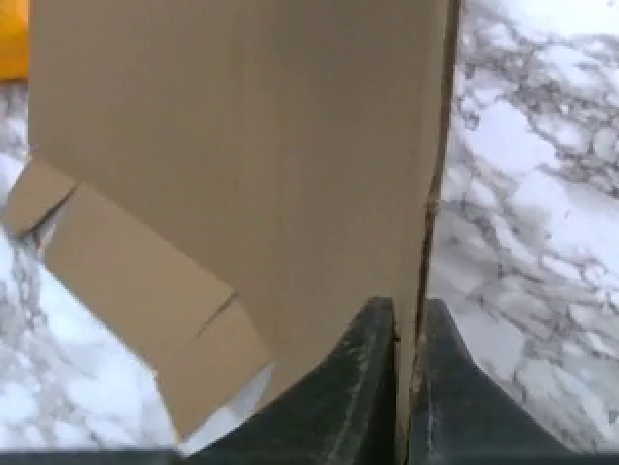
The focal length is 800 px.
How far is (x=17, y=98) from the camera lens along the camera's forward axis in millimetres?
617

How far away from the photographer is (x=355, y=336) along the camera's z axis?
12.3 cm

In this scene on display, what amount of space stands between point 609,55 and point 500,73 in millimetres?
71

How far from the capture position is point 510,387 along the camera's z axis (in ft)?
1.324

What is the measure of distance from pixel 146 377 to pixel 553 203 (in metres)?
0.252

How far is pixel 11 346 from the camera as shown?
509mm

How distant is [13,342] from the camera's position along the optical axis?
51.0cm

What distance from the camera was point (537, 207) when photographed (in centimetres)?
45.0

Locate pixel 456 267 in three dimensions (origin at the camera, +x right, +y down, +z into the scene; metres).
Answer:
(0.084, 0.020, 0.446)

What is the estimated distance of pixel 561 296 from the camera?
16.49 inches

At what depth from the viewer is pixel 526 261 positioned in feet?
1.427

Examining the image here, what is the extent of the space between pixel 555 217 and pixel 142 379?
0.826 ft

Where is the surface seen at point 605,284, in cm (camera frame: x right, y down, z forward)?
(16.1, 2.8, 41.5)

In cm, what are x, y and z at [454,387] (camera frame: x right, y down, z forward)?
(1.8, 1.9, 9.8)

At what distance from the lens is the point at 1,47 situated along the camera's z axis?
582 mm
